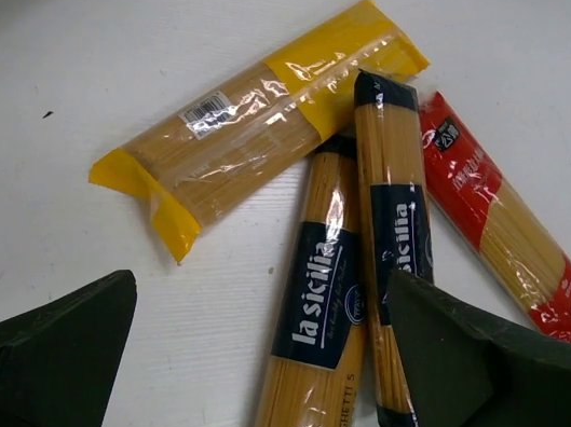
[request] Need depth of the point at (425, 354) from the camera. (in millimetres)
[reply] 113 millimetres
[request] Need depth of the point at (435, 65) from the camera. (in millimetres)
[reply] 442 millimetres
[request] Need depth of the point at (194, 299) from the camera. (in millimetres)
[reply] 299 millimetres
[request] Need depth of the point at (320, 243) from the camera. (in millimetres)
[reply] 316 millimetres
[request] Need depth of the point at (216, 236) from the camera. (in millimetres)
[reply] 315 millimetres
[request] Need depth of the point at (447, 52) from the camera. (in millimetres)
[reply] 453 millimetres
